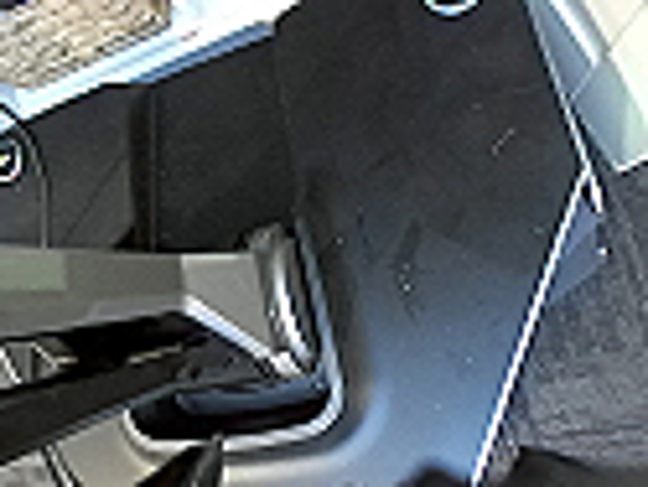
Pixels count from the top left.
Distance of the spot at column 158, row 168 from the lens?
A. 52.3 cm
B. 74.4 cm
A
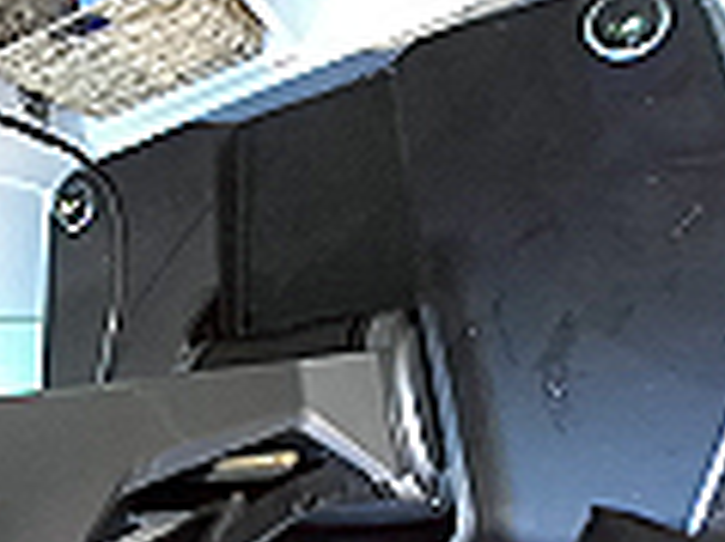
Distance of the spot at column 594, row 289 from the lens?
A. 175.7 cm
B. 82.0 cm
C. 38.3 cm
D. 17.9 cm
C
